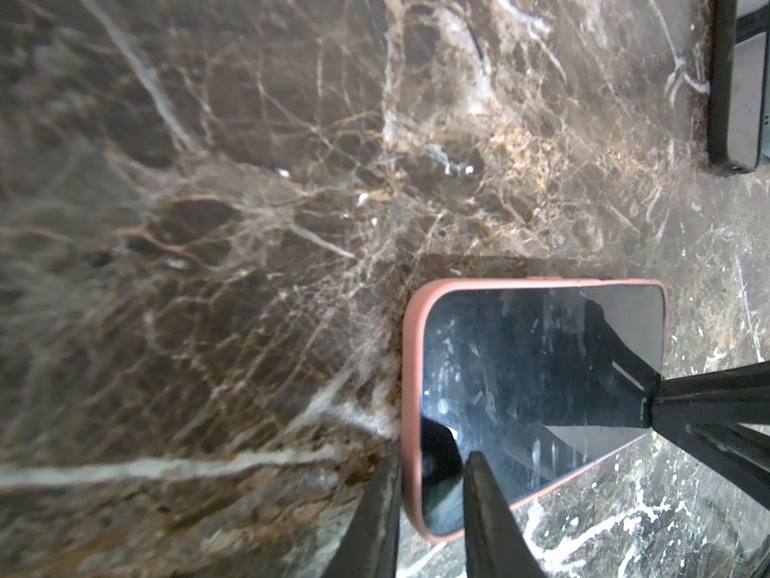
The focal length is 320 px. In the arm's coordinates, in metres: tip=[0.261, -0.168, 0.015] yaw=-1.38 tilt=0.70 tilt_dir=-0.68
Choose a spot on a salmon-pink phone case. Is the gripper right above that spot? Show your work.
Salmon-pink phone case: at (409, 374)
Spot straight below the gripper: (428, 476)
Error right in the picture ≈ -0.006 m
Error up in the picture ≈ 0.029 m
Picture right, in the arm's axes = (cos(yaw), sin(yaw)) = (cos(-1.38), sin(-1.38)) = (0.190, -0.982)
Picture up, in the arm's axes = (-sin(yaw), cos(yaw)) = (0.982, 0.190)
Move = error right · picture right + error up · picture up = -0.006 · (0.190, -0.982) + 0.029 · (0.982, 0.190) = (0.027, 0.011) m
New position = tip + move = (0.261, -0.168) + (0.027, 0.011) = (0.288, -0.157) m
Distance to move = √(0.027² + 0.011²) = 0.029 m
Lined up (within 0.02 m)? 0.029 ≥ 0.02, so no
